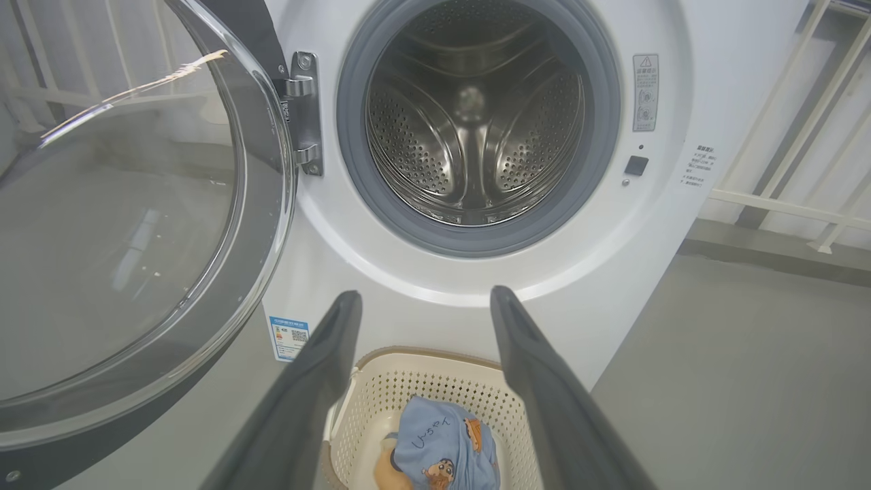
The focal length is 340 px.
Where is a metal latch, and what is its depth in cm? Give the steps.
Location: (297, 87)
Endpoints: (295, 52), (301, 169)
Apparent size = √((301 - 295)² + (169 - 52)²) = 117 px
Real size ≈ 12.6 cm
Distance from the camera = focal length · real size / apparent size = 340 · 12.6 / 117 = 36.6 cm
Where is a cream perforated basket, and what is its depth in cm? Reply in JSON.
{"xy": [397, 373], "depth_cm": 55.3}
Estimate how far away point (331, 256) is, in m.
0.48
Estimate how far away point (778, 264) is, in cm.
127.4
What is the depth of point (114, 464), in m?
0.46
